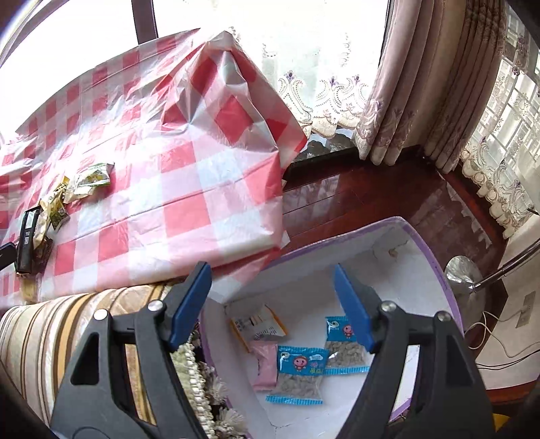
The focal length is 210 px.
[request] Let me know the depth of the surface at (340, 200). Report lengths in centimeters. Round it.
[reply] 105 cm
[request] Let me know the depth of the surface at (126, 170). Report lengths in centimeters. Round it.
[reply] 28 cm
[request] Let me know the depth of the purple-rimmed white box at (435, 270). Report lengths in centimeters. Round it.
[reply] 23 cm
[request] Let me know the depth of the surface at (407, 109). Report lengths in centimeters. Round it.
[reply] 75 cm
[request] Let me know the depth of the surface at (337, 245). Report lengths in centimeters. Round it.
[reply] 26 cm
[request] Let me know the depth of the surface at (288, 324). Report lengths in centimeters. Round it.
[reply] 28 cm
